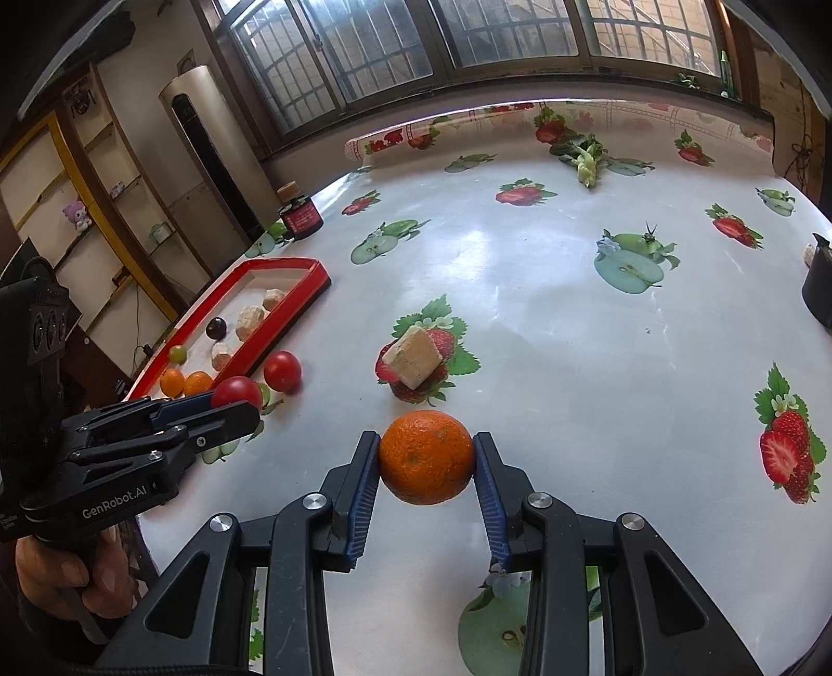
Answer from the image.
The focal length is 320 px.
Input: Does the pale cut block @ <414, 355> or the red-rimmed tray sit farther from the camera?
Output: The red-rimmed tray
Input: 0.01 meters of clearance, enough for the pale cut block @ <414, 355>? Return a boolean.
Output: False
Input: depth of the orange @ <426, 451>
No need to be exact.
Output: 0.10 meters
